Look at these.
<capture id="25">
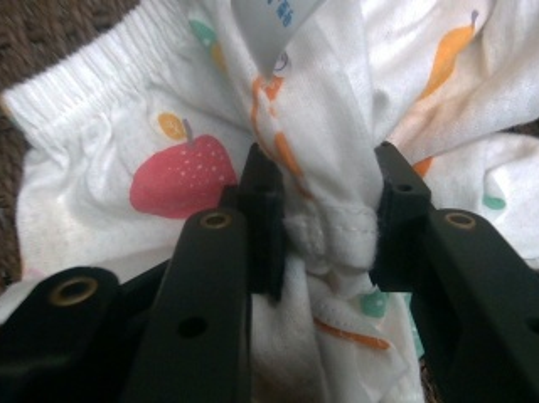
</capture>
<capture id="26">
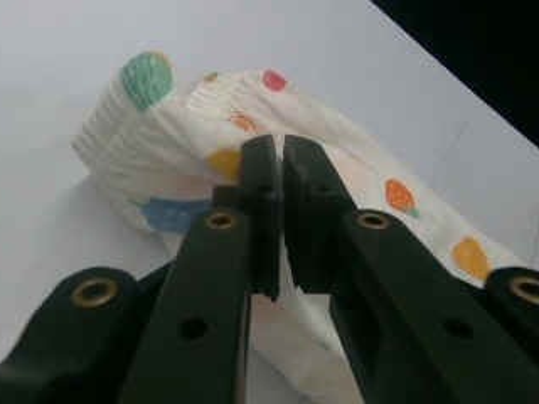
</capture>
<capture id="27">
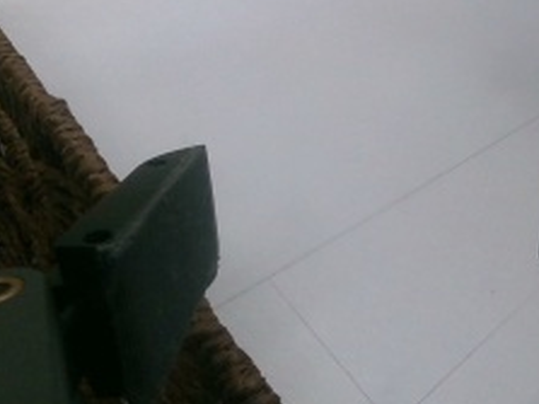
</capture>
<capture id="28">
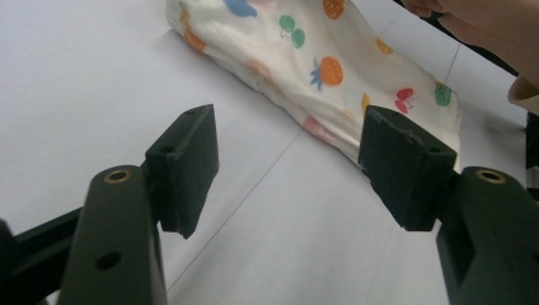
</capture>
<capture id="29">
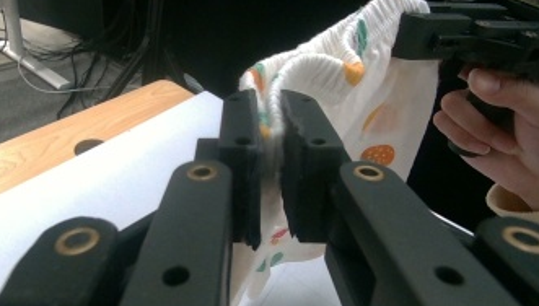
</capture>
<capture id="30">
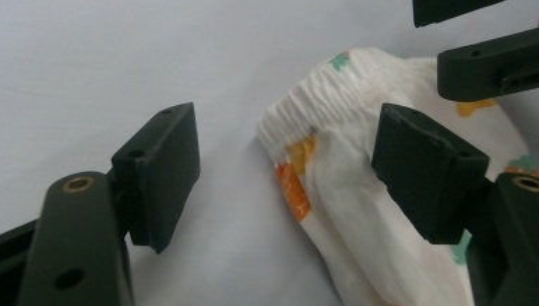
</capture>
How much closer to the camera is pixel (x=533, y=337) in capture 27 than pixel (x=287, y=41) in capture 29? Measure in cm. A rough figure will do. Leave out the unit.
92
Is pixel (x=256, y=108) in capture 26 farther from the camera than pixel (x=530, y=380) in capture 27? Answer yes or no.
no
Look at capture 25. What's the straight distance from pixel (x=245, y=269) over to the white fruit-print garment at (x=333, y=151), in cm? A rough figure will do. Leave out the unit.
3
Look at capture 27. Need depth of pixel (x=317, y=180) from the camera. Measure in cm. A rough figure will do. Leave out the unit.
31
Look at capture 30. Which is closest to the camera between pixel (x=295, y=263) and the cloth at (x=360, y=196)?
cloth at (x=360, y=196)
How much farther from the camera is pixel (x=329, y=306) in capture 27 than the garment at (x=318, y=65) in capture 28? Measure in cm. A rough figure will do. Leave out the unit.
4
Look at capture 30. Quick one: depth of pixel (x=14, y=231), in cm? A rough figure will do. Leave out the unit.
7
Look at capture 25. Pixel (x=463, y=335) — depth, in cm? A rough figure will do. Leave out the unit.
6
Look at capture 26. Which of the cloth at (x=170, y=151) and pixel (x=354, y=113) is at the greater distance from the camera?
pixel (x=354, y=113)
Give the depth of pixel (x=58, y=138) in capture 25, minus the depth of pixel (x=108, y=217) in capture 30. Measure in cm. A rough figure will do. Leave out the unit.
5
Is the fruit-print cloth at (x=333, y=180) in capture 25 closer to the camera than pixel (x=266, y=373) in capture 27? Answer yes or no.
yes
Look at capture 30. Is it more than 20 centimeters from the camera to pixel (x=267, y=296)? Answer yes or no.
no
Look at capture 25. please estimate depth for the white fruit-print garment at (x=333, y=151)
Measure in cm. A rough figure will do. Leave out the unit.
8
